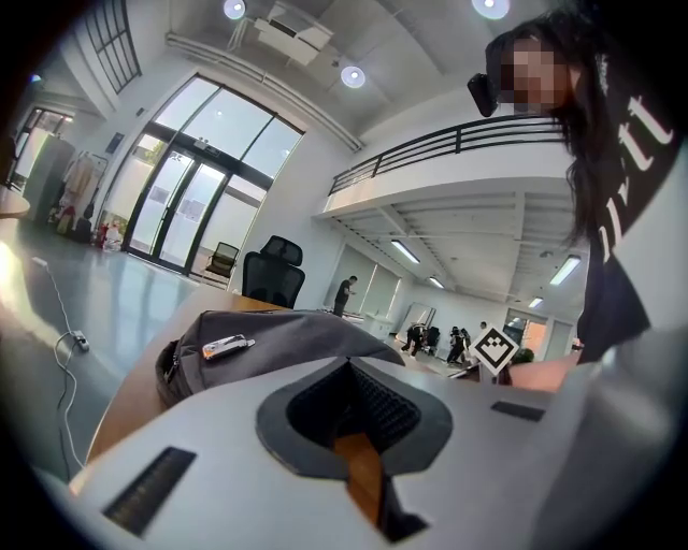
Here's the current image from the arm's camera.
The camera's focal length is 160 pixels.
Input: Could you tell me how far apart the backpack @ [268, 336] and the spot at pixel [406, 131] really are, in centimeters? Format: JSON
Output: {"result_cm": 409.8}
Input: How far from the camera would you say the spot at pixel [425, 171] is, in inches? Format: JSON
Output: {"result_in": 67.1}
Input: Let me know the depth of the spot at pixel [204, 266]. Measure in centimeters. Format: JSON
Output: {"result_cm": 287.7}
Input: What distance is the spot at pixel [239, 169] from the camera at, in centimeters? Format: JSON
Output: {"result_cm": 291.1}
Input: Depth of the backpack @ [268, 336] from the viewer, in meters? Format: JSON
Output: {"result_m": 0.252}
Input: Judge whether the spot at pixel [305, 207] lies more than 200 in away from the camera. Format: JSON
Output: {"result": false}
